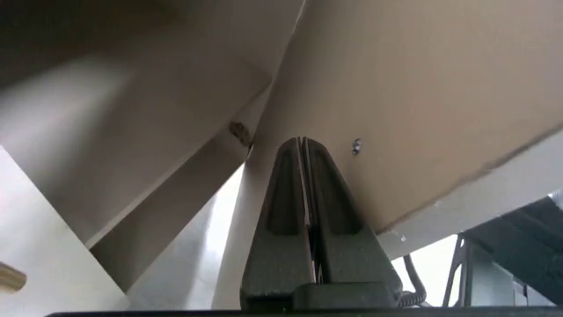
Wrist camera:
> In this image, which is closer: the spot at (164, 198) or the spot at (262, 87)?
The spot at (262, 87).
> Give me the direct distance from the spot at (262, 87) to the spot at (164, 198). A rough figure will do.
~13 inches.
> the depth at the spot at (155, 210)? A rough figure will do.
~24 inches.
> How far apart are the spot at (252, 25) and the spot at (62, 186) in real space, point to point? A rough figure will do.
~14 inches.
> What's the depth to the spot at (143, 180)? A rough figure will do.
~14 inches.
